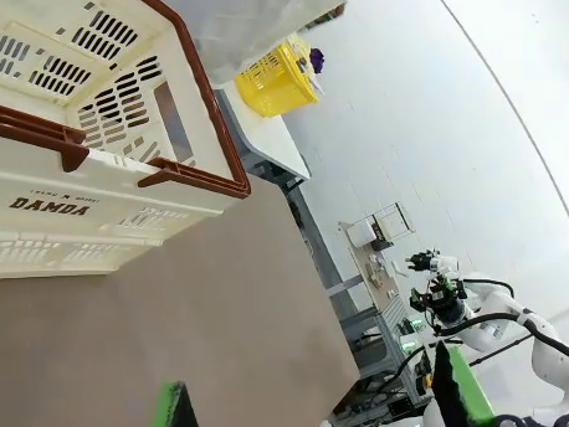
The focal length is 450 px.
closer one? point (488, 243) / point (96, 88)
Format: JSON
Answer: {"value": "point (96, 88)"}
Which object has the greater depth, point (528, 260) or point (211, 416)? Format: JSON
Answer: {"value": "point (528, 260)"}
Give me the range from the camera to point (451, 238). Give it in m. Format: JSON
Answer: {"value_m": 4.49}
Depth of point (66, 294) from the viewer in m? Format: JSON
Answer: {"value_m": 0.43}
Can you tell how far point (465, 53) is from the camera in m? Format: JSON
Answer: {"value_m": 4.44}
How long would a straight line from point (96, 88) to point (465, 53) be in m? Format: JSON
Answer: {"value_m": 4.76}
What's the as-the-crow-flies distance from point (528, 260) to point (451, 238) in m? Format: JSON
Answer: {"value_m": 0.86}
